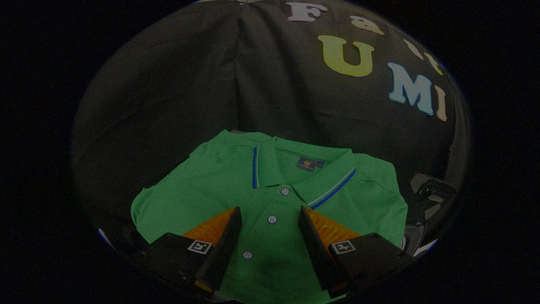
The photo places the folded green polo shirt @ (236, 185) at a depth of one hundred seventy-three millimetres.
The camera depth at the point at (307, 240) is ninety-seven millimetres.
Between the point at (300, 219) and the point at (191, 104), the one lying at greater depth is the point at (191, 104).
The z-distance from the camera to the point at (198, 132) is six hundred nine millimetres.
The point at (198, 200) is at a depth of one hundred forty-five millimetres.
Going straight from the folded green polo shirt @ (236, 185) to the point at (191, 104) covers five hundred seventy-one millimetres.
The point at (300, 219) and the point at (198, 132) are six hundred sixty-five millimetres apart.
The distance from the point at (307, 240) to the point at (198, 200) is one hundred thirty-two millimetres.
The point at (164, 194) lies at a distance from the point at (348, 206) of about two hundred forty-six millimetres.
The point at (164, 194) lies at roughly one hundred forty-one millimetres from the camera.
